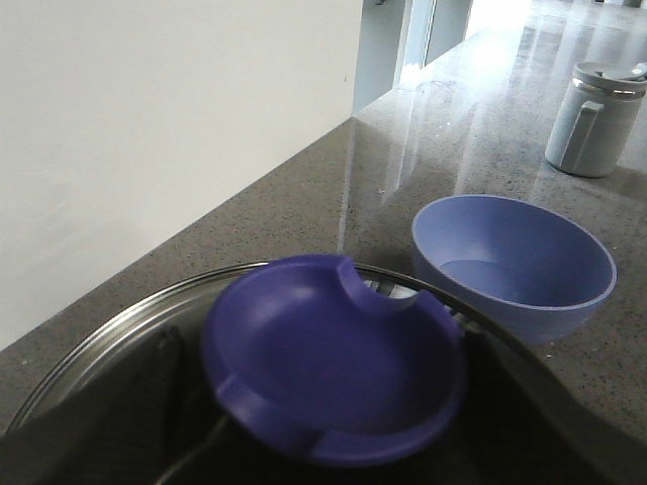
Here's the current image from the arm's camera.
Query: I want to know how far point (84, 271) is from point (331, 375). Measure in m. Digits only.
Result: 0.321
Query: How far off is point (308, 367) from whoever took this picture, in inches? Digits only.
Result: 4.7
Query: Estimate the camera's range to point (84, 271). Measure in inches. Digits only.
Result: 15.0
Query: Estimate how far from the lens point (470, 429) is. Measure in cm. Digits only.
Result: 10.9
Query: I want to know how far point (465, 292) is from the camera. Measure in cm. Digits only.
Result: 34.4
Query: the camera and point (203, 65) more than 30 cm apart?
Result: Yes
